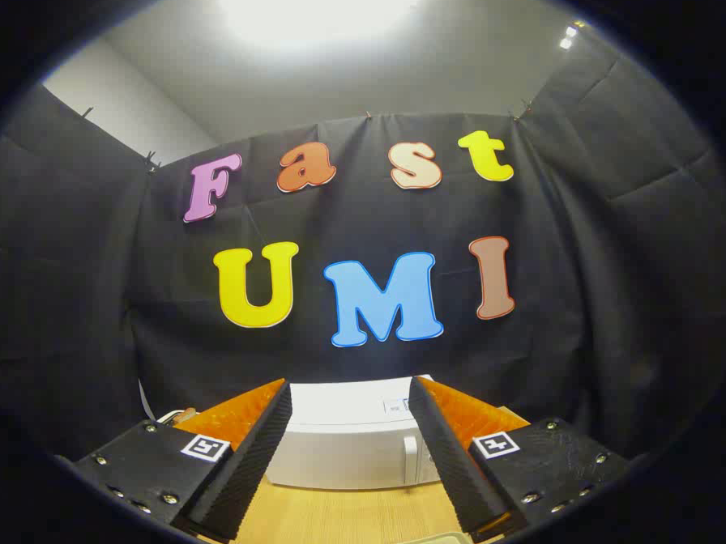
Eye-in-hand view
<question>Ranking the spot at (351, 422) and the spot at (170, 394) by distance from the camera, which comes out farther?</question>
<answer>the spot at (170, 394)</answer>
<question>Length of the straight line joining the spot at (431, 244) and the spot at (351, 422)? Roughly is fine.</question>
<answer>around 60 cm</answer>
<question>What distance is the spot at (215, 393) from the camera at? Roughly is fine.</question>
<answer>around 73 cm</answer>
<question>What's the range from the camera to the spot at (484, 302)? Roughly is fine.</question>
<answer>around 76 cm</answer>
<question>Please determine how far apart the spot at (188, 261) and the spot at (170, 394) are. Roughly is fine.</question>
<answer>around 60 cm</answer>
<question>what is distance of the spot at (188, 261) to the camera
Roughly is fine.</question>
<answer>around 81 cm</answer>
